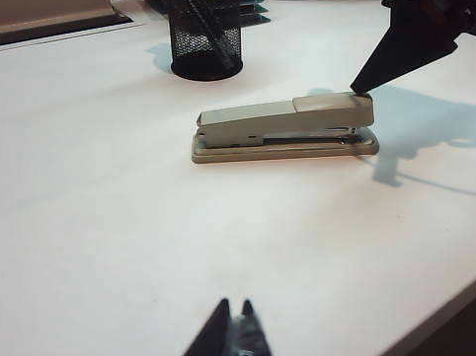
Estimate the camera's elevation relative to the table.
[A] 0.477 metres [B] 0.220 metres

[B] 0.220 metres

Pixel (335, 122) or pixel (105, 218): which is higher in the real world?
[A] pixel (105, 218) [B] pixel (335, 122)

[B] pixel (335, 122)

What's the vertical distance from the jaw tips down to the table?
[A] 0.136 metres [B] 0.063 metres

[A] 0.136 metres

